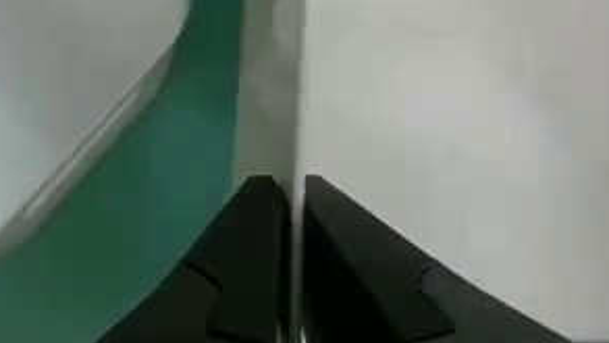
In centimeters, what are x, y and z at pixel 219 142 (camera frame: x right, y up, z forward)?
(-3.8, 1.3, 29.9)

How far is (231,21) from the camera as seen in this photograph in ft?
1.001

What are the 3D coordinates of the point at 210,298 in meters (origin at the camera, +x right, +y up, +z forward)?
(-0.010, -0.013, 0.069)

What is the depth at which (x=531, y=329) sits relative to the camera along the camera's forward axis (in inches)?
2.67

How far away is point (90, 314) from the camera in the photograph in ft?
0.920

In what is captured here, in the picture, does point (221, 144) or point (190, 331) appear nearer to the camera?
point (190, 331)

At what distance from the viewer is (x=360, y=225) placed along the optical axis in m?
0.089

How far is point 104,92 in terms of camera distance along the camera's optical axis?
289 millimetres

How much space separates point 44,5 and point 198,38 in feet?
0.232

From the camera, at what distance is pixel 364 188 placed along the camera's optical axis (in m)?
0.178

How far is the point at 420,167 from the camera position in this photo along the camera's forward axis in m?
0.187

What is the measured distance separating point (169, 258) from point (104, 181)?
0.043 metres

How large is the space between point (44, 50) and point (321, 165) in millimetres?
173

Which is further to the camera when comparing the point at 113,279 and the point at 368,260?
the point at 113,279

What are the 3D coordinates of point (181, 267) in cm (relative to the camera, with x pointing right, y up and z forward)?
(-1.4, -1.1, 7.6)

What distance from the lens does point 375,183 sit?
0.180 m

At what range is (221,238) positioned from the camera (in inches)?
3.26

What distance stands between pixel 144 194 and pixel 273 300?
229 mm

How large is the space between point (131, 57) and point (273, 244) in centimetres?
22.7

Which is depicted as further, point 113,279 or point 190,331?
point 113,279

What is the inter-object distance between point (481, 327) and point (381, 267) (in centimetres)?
1.4
